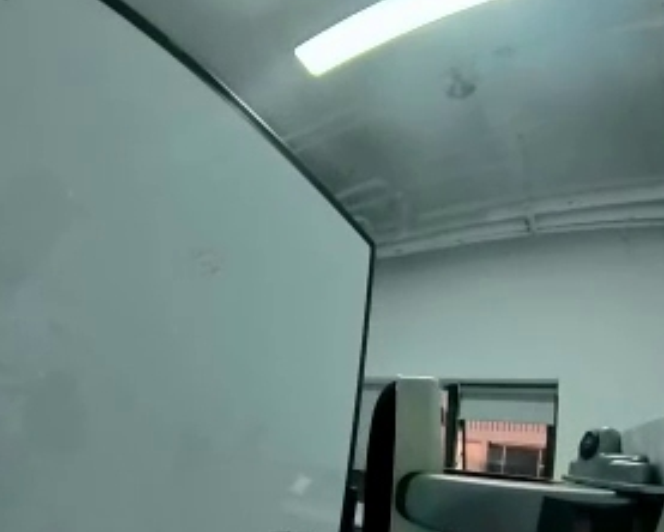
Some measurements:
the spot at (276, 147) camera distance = 24.3 inches.
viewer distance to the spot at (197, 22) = 91.2 inches.
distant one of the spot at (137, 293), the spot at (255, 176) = The spot at (255, 176).
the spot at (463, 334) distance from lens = 106.1 inches.
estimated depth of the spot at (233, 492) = 16.1 inches.
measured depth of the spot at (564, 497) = 4.8 inches.
